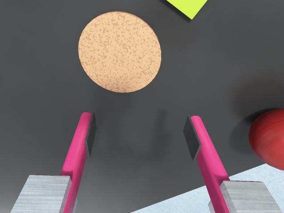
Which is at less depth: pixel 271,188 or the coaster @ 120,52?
The coaster @ 120,52

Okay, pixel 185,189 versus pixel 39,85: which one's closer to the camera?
Pixel 39,85

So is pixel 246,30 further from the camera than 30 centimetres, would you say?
No

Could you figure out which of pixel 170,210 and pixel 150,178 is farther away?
Pixel 170,210

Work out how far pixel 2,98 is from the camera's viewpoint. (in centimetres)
24 centimetres

